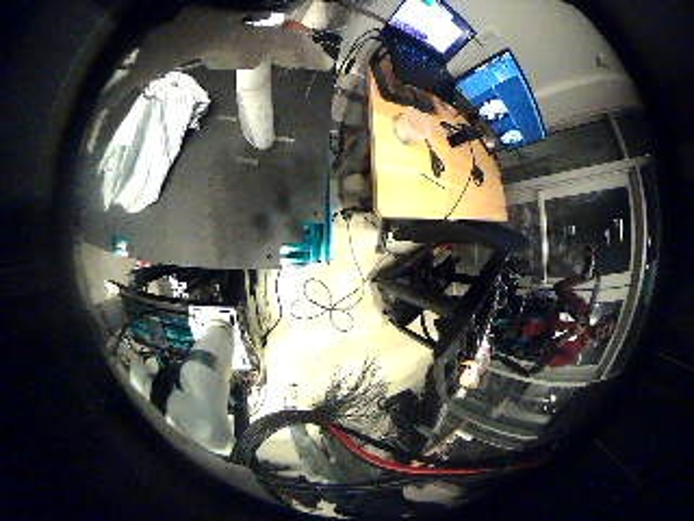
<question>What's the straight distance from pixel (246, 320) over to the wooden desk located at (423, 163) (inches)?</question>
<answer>40.2</answer>
